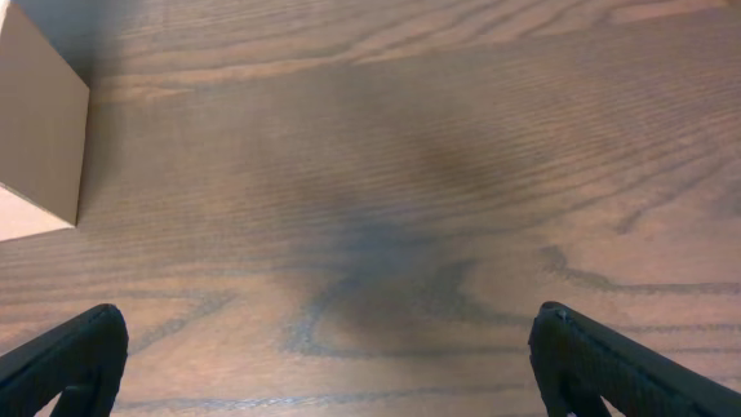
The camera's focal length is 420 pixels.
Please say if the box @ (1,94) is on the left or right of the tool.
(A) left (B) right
(A)
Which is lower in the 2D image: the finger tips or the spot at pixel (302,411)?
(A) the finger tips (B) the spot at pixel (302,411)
(B)
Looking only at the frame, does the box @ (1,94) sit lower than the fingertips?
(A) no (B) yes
(A)
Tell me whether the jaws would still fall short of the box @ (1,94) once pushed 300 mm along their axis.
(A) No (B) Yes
(A)
